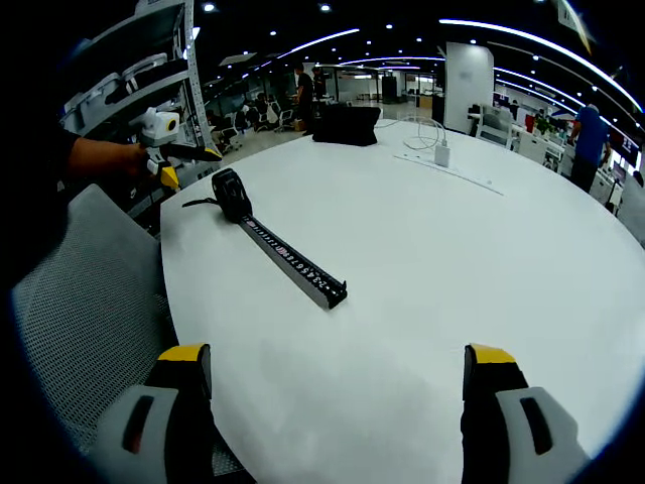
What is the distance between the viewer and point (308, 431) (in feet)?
0.40

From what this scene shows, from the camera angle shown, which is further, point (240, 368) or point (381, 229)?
point (381, 229)

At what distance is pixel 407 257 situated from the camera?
249mm

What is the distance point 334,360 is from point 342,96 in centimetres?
640.9

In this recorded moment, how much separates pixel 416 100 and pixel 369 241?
6251 millimetres

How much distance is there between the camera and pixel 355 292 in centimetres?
22.0

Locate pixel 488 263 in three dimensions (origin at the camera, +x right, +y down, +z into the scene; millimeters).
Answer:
(206, 21, 224)

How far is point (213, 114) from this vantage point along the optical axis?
147.91 inches

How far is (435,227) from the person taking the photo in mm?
287

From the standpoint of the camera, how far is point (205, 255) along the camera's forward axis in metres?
0.29

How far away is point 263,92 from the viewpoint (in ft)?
14.89

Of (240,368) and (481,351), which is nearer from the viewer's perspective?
(481,351)

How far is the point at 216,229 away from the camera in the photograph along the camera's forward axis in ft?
1.13

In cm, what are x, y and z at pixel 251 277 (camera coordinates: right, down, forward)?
(-9.8, 3.7, 25.1)

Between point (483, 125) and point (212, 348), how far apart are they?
3.20m

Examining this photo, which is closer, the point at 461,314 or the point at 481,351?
the point at 481,351

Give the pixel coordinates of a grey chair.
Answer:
(91, 333)

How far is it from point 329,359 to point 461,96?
5.32 meters
